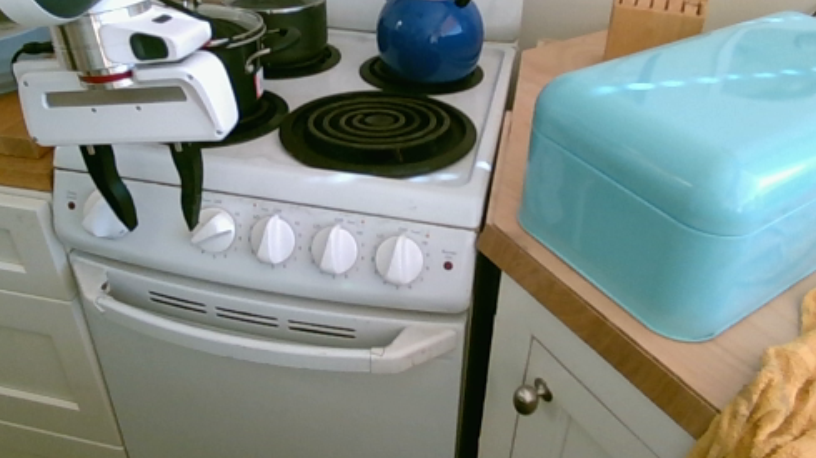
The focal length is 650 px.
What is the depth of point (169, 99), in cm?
57.0
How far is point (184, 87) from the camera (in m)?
0.563
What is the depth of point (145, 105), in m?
0.577
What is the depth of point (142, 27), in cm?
53.7
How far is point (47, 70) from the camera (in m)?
0.581
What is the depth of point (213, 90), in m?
0.560
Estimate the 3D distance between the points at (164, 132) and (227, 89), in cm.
6.9
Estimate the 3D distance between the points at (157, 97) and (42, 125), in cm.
12.4
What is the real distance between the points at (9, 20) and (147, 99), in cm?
13.9
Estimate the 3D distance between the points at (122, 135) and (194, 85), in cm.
9.6
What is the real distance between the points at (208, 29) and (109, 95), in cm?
10.8
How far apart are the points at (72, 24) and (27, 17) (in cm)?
7.8
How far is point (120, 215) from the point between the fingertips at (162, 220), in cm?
4.0
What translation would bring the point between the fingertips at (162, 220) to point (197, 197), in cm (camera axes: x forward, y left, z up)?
-2.7, -4.3, 2.5
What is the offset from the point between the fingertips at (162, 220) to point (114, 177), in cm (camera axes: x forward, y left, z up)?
-1.6, 4.2, 4.4
